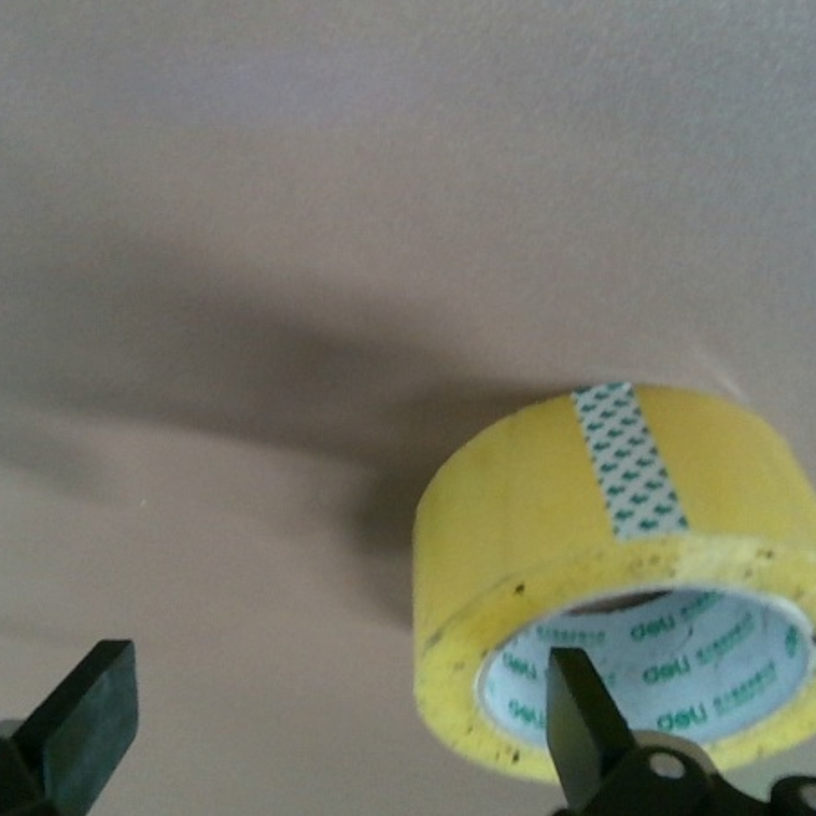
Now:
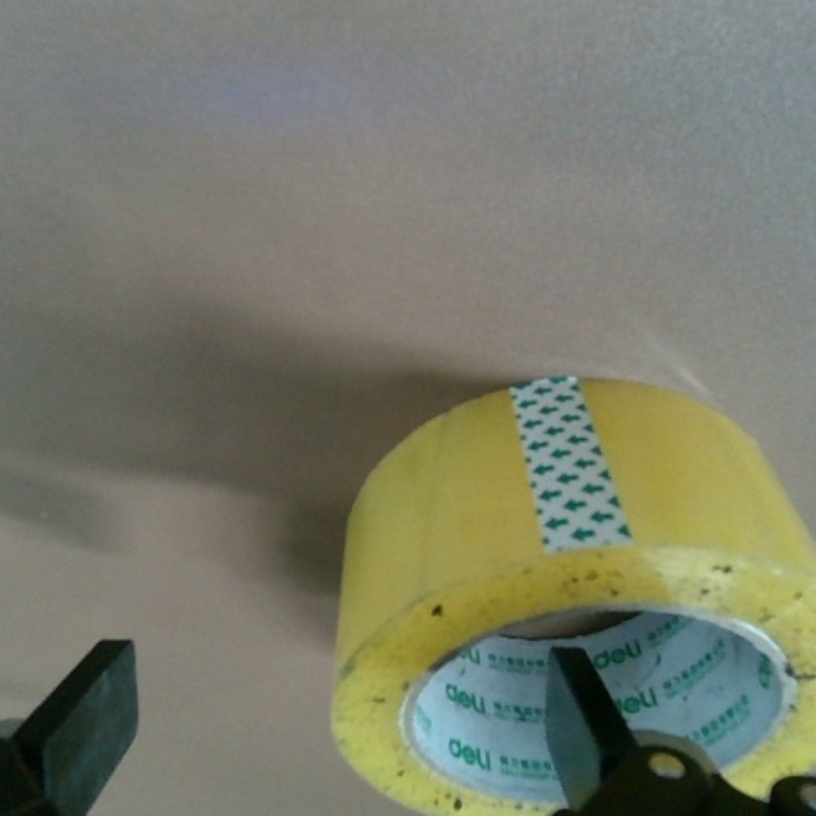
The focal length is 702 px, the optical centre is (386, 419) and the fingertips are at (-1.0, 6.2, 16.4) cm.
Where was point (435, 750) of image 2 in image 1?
[499, 710]
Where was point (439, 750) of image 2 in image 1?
[501, 710]
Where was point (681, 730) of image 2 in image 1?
[712, 695]
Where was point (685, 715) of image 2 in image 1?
[716, 680]
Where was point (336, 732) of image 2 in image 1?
[417, 693]
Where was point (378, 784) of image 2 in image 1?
[447, 739]
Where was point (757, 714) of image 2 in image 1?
[783, 678]
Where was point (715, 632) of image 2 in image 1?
[746, 607]
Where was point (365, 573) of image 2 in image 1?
[446, 554]
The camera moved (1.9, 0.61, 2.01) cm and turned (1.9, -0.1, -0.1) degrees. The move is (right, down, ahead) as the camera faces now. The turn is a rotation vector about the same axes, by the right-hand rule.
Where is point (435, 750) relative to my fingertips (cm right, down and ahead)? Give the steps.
Match in image 1: (499, 710)
Lens distortion: small
Corrected for the turn = (499, 710) rotated by (-1.9, 0.1, 0.1) degrees = (501, 738)
Shift in x = 501 - 435 = 66 px
Pixels from centre = 501 - 386 = 115 px
Depth = (focal length × move right - pixels from centre × move ahead) / shift = (702 × 1.9 - 115 × 2.01) / 66 = (1333.8 - 231.15) / 66 = 1102.65 / 66 = 16.7 cm
Right of the camera = (x - centre x) × depth / focal length = (435 - 386) × 16.7 / 702 = 1.2 cm
Down from the camera = (y - centre y) × depth / focal length = (750 - 419) × 16.7 / 702 = 7.9 cm
Offset = (right, down, depth) - fingertips = (1.2, 7.9, 16.7) - (-1.0, 6.2, 16.4) = (2.2, 1.7, 0.3) cm
Between the fingers? maybe
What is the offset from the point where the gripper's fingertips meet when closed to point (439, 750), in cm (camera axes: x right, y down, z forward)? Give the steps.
Match in image 1: (501, 710)
Lens distortion: small
Corrected for the turn = (501, 710) rotated by (-1.9, 0.1, 0.1) degrees = (503, 738)
Shift in x = 503 - 439 = 64 px
Pixels from centre = 503 - 386 = 117 px
Depth = (focal length × move right - pixels from centre × move ahead) / shift = (702 × 1.9 - 117 × 2.01) / 64 = (1333.8 - 235.17) / 64 = 1098.63 / 64 = 17.2 cm
Right of the camera = (x - centre x) × depth / focal length = (439 - 386) × 17.2 / 702 = 1.3 cm
Down from the camera = (y - centre y) × depth / focal length = (750 - 419) × 17.2 / 702 = 8.1 cm
Offset = (right, down, depth) - fingertips = (1.3, 8.1, 17.2) - (-1.0, 6.2, 16.4) = (2.3, 1.9, 0.8) cm
Between the fingers? no
